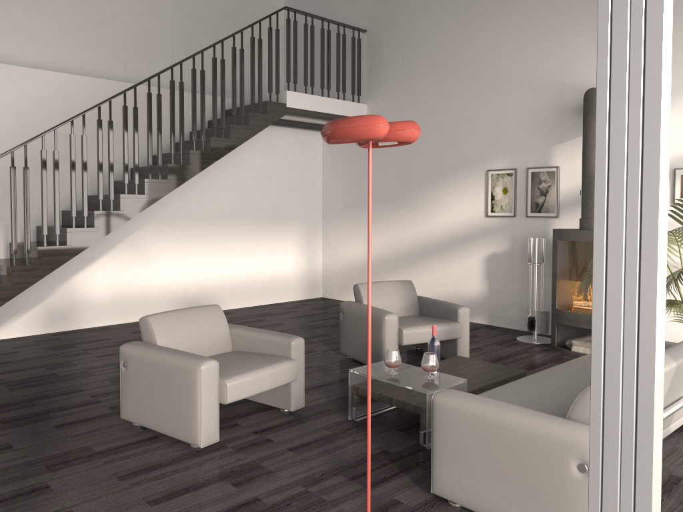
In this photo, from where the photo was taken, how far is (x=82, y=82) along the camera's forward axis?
22.9ft

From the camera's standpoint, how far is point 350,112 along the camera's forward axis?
8587 mm

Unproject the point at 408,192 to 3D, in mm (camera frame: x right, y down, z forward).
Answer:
(936, -570, 8256)

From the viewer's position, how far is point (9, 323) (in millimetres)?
6523

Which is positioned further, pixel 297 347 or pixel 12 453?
pixel 297 347

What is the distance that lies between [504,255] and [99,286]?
493cm

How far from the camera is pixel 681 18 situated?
5698 millimetres

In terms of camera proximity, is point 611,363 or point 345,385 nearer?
point 611,363

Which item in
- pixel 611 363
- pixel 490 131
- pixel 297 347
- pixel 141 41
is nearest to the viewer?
pixel 611 363

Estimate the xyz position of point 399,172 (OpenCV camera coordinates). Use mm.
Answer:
(817, -861, 8369)

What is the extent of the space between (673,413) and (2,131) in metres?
6.68

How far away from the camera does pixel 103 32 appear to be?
8115 mm

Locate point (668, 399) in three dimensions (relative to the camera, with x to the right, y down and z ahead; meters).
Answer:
(1.67, 0.85, 3.02)

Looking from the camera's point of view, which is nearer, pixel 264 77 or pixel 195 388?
pixel 195 388

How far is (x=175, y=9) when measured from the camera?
883 centimetres

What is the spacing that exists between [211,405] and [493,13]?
5.85m

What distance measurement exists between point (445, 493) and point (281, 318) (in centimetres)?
510

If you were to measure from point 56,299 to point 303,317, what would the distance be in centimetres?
300

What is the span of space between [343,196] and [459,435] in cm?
665

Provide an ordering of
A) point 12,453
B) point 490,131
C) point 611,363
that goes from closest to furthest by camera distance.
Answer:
point 611,363 < point 12,453 < point 490,131

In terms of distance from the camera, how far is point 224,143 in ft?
23.5

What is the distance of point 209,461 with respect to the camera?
3.35 m

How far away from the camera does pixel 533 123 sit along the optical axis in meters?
6.85
